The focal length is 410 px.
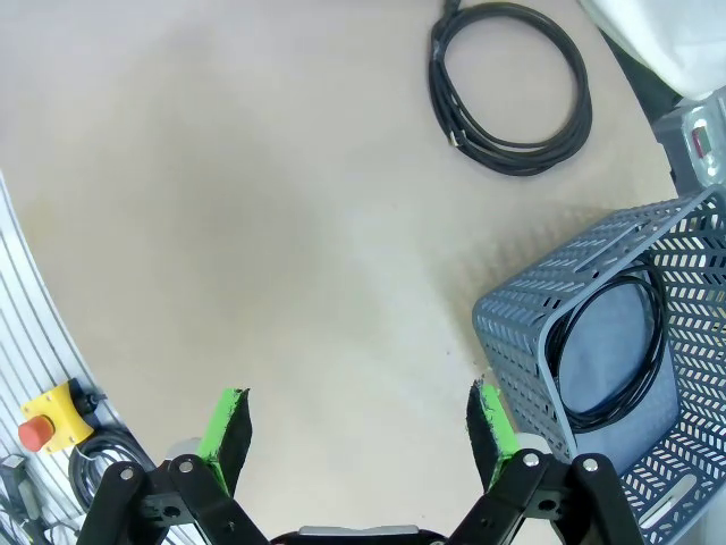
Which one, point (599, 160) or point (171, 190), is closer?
point (171, 190)

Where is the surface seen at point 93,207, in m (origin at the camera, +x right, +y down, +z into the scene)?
(-0.223, -0.062, 0.287)

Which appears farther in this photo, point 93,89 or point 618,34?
point 618,34

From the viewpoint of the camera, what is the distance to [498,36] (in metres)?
0.315

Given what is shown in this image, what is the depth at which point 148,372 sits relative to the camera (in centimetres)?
30.5

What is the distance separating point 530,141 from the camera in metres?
0.327

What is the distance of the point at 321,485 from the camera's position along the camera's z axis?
0.330 m

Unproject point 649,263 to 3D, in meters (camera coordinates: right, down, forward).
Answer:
(0.281, -0.018, 0.333)

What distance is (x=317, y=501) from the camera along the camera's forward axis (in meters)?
0.331

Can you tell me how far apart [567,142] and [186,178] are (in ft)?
1.067

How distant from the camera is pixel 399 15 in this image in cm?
30.4

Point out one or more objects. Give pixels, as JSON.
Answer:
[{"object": "plain black coiled cable", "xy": [509, 164]}]

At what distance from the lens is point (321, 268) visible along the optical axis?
315 millimetres

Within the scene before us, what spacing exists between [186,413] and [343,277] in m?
0.175

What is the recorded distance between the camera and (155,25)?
0.278 metres

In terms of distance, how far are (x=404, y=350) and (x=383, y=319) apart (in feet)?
0.101

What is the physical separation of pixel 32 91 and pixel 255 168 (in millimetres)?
252

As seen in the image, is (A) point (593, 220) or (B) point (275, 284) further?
(A) point (593, 220)
